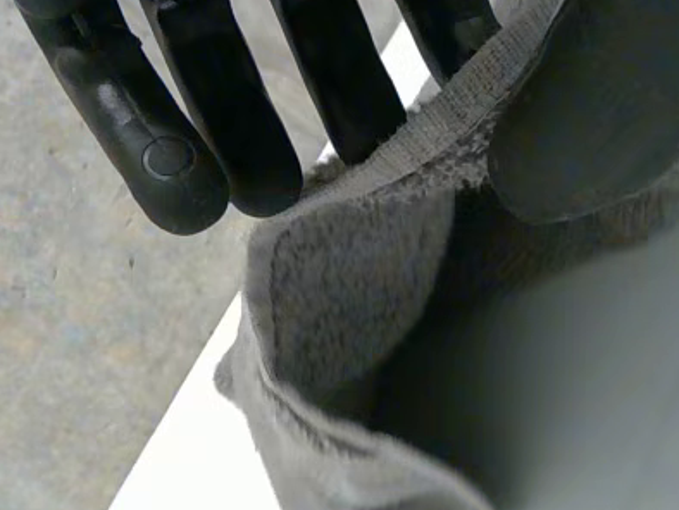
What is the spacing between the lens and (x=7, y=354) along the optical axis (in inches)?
23.91

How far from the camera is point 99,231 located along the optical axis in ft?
2.065

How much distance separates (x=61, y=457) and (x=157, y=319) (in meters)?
0.145

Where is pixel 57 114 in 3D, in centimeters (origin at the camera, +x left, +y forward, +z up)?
(25.4, 61.6, 12.7)

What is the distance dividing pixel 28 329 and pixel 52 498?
0.152 meters

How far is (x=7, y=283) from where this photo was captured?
606mm

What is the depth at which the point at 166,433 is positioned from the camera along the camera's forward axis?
2.001ft

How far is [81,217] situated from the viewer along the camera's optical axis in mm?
624

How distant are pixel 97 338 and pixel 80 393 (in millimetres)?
51

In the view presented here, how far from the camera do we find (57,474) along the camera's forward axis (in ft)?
2.045

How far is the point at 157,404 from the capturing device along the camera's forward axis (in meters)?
0.649

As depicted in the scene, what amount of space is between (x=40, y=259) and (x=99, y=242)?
2.00 inches

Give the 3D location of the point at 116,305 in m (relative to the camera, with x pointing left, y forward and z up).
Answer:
(0.205, 0.636, -0.046)

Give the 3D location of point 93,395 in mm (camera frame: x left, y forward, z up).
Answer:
(222, 631, -127)

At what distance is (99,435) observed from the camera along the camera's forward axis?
634 millimetres

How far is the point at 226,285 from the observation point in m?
0.670

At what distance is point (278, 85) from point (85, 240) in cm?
23.8

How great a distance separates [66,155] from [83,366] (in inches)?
7.52
